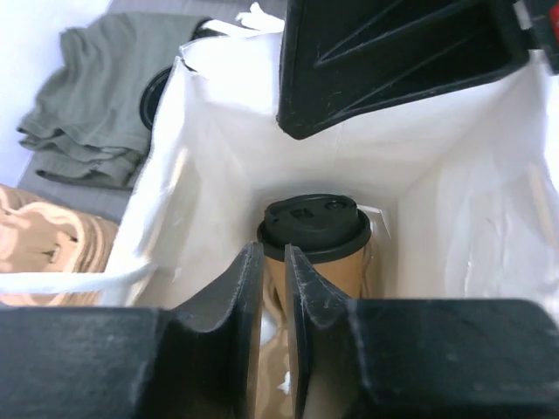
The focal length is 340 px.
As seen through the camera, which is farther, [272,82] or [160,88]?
[160,88]

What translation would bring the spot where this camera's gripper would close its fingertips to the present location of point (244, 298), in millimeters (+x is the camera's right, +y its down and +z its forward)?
(-6, 4, -60)

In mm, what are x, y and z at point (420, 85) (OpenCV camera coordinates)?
(41, -37, 99)

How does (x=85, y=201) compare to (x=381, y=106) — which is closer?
(x=381, y=106)

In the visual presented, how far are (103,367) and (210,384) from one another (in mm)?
27

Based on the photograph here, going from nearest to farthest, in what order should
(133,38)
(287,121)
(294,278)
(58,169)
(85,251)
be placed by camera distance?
(294,278), (287,121), (85,251), (58,169), (133,38)

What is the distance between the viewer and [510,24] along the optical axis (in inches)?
2.93

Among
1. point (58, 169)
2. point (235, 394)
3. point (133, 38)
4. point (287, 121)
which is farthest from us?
point (133, 38)

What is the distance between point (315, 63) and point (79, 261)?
310mm

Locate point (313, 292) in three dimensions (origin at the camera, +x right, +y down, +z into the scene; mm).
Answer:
(9, 22, 92)

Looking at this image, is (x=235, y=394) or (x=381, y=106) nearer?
(x=235, y=394)

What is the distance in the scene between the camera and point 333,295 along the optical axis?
0.091 meters

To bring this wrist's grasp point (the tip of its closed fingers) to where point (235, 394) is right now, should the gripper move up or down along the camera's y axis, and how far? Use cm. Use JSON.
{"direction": "down", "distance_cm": 1.9}

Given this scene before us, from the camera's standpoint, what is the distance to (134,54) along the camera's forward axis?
46.7cm

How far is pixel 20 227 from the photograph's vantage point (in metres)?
0.353

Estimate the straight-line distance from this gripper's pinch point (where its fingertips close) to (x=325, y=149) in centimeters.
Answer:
7.2

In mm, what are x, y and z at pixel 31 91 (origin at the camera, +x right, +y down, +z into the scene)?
(-355, -172, 484)

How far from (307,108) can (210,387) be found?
9.5 cm

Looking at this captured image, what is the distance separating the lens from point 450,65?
92mm

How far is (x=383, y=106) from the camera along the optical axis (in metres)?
0.110

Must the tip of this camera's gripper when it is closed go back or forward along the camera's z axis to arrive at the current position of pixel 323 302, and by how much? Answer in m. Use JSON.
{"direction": "back", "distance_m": 0.064}

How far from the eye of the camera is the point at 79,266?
12.73 inches

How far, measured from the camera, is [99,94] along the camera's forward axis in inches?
18.44

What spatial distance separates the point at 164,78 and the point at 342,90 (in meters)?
0.329

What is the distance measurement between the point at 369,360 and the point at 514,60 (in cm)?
8.6

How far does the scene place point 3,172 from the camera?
0.485 m

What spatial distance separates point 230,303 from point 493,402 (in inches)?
2.46
